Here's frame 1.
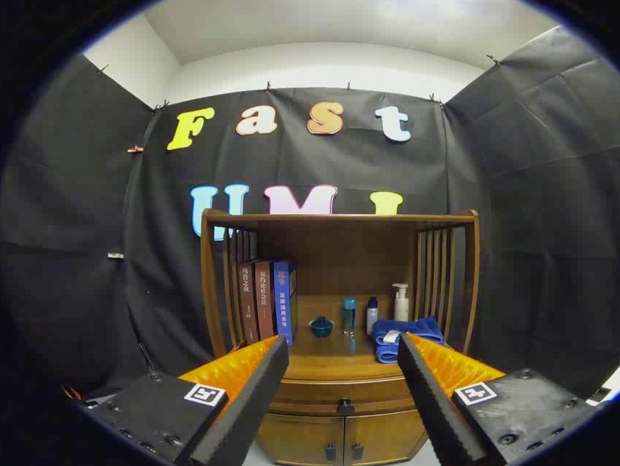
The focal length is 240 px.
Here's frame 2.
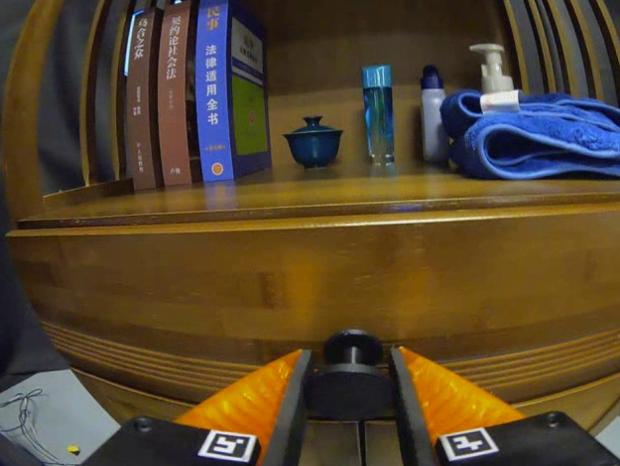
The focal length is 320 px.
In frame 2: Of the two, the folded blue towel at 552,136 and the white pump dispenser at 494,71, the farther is the white pump dispenser.
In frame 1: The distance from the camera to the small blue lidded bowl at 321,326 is 64.5 centimeters.
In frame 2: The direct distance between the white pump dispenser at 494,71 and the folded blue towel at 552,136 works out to 24.1 centimeters.
